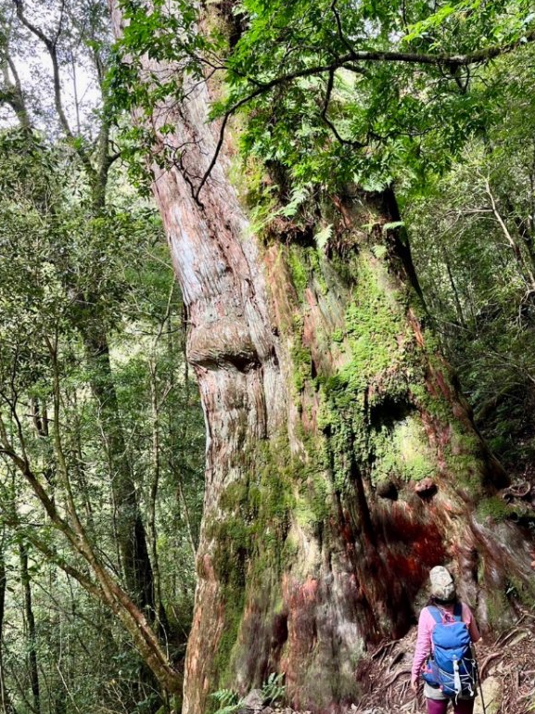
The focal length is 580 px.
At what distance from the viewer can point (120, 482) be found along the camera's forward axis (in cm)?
932

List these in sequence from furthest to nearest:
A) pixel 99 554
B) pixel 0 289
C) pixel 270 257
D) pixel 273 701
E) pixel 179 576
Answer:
pixel 179 576
pixel 99 554
pixel 0 289
pixel 270 257
pixel 273 701

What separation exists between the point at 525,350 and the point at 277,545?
556 centimetres

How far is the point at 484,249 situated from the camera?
9726 millimetres

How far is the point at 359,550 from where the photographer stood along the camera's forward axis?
4586 millimetres

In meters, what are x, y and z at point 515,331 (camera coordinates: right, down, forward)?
(3.94, -0.41, 9.07)

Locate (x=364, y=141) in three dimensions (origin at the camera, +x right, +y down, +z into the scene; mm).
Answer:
(700, -1549, 4040)

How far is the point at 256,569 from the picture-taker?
484cm

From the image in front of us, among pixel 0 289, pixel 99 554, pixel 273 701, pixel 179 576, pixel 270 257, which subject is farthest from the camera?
pixel 179 576

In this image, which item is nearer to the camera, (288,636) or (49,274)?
(288,636)

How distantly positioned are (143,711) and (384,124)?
8.03 meters

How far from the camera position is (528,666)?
383 cm

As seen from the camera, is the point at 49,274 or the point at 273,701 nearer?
the point at 273,701

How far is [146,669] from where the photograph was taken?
878cm

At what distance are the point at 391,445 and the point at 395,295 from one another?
4.36 ft

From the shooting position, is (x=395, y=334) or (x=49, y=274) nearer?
(x=395, y=334)

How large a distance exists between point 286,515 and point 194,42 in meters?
3.53

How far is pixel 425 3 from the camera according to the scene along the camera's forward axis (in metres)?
3.83

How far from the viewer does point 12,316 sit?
6.42 meters

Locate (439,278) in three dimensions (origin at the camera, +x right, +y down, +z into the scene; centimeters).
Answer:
(353, -161, 1165)

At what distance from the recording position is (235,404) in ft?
17.4

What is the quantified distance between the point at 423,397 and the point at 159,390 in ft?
18.0

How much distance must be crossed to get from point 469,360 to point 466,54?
681cm
